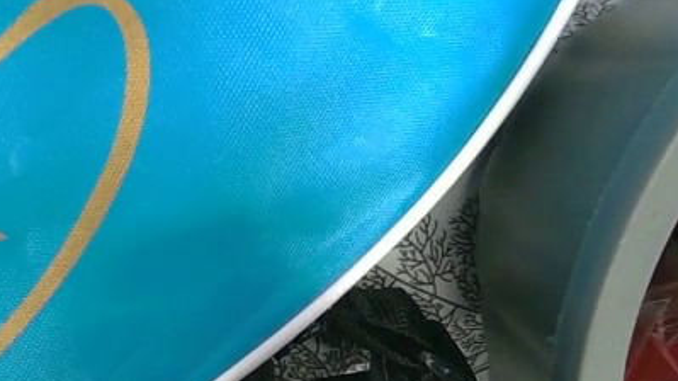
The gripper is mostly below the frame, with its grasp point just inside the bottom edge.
What's the camera depth reading for the blue fabric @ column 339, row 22? Roughly is fine. Answer: 0.11 meters
